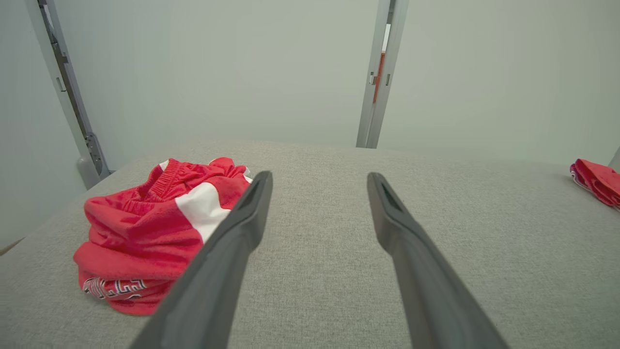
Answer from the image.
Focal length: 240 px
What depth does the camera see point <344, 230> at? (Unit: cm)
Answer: 29.1 centimetres
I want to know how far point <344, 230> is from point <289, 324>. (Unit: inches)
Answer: 4.8 inches
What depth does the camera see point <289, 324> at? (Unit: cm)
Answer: 20.1 centimetres
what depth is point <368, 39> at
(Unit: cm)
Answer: 69.9 centimetres
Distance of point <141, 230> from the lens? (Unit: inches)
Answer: 7.5 inches
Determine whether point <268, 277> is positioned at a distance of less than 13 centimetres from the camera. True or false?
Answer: false
